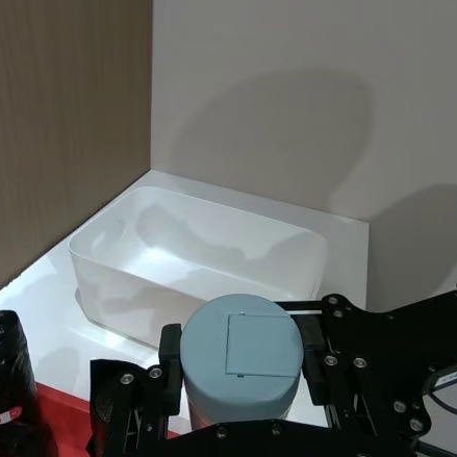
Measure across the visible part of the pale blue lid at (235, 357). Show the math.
Physical size ≈ 4.9 cm
Opposite edges: (181, 361), (302, 353)
Apparent size = √((302 - 181)² + (361 - 353)²) = 121 px
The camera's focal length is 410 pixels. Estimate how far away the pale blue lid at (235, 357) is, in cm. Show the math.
Depth = focal length × physical size / apparent size = 410 × 4.9 / 121 = 16.6 cm
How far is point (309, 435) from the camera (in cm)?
13.7
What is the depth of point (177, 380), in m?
0.17
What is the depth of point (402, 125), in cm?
73.4
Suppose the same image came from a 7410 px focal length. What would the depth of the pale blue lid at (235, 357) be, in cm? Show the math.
Depth = focal length × physical size / apparent size = 7410 × 4.9 / 121 = 300.1 cm
